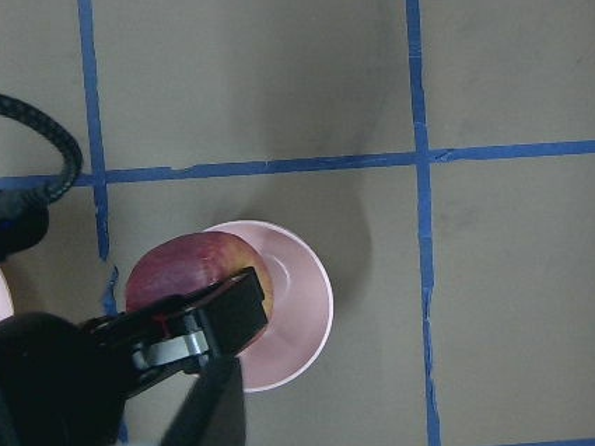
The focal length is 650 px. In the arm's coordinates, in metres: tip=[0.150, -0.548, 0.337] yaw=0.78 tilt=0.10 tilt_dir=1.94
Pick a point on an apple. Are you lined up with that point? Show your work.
Apple: pixel (188, 264)
Going straight down, the gripper lands at: (392, 204)
Gap right in the image: about -0.120 m
Gap up in the image: about -0.015 m
Image right, in the arm's axes = (cos(yaw), sin(yaw)) = (cos(0.78), sin(0.78)) = (0.711, 0.703)
Image up, in the arm's axes = (-sin(yaw), cos(yaw)) = (-0.703, 0.711)
Move = gap right * image right + gap up * image up = -0.120 * (0.711, 0.703) + (-0.015) * (-0.703, 0.711) = (-0.075, -0.095) m
Goal = tip + move = (0.150, -0.548) + (-0.075, -0.095) = (0.075, -0.643) m
Length of the move = sqrt((-0.075)^2 + (-0.095)^2) = 0.121 m
Lined up (within 0.02 m)? 0.121 >= 0.02, so no
